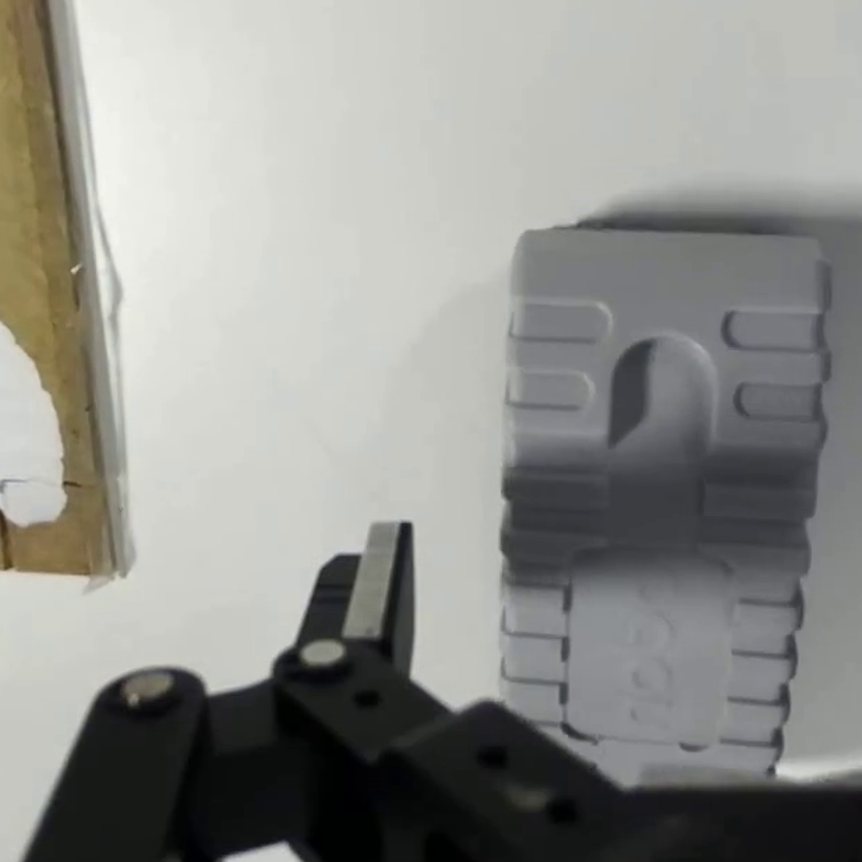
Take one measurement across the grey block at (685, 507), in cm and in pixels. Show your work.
Real span ≈ 5.2 cm
Opposite edges: (504, 499), (813, 513)
Span in pixels = √((813 − 504)² + (513 − 499)²) = 309 px
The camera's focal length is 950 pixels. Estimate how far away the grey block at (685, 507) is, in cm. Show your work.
Distance = focal length × real span / span in pixels = 950 × 5.2 / 309 = 16.0 cm
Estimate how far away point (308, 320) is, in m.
0.21
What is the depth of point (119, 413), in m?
0.23
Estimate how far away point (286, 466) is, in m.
0.23
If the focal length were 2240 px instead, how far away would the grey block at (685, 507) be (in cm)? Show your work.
Distance = focal length × real span / span in pixels = 2240 × 5.2 / 309 = 37.7 cm
